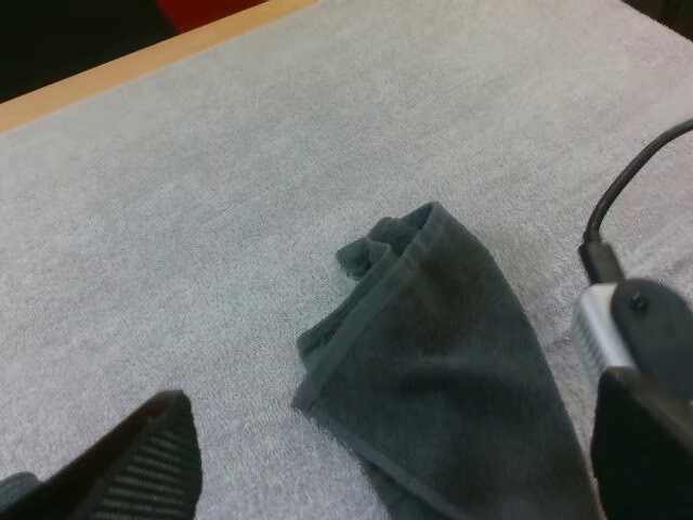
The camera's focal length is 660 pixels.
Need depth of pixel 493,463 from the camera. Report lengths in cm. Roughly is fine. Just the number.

38

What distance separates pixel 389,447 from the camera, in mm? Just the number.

385

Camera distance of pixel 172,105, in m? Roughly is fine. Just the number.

0.58

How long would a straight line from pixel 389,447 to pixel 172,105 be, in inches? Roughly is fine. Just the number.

14

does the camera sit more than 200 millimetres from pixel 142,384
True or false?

true

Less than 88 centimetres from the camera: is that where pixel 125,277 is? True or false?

true

